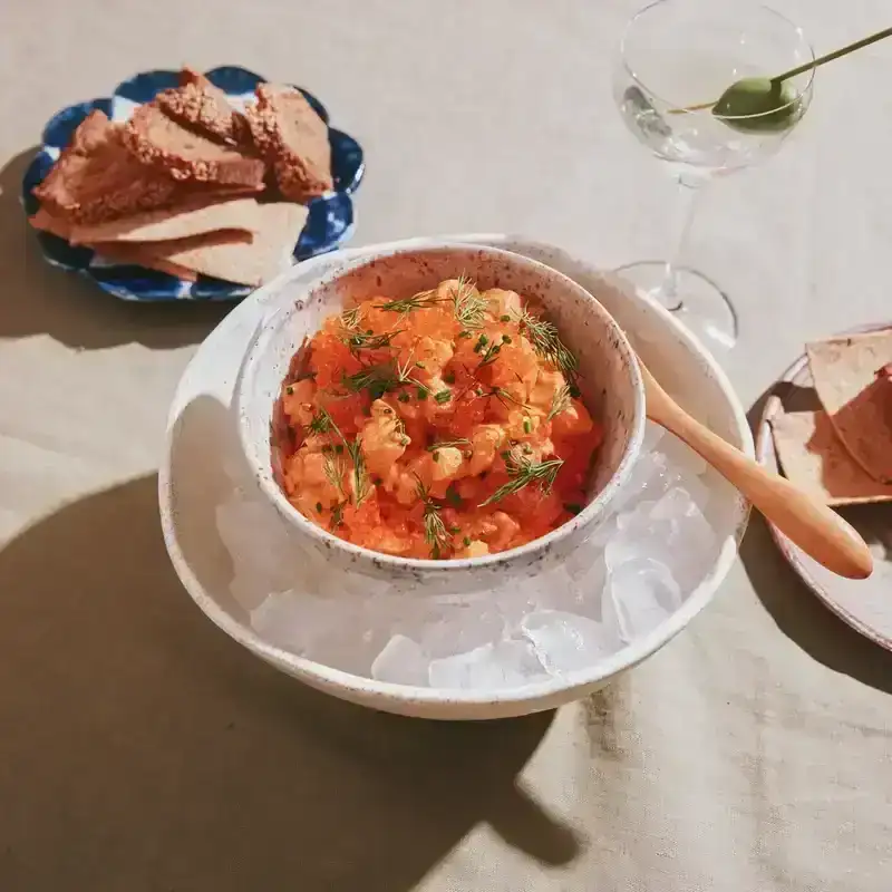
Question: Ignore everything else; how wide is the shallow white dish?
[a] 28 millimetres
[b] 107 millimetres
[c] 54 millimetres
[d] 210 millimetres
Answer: d

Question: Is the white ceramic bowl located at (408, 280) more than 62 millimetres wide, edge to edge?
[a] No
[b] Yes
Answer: b

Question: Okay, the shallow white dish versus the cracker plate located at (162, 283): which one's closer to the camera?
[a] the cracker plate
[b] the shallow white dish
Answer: b

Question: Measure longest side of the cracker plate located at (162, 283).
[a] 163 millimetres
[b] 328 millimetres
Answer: a

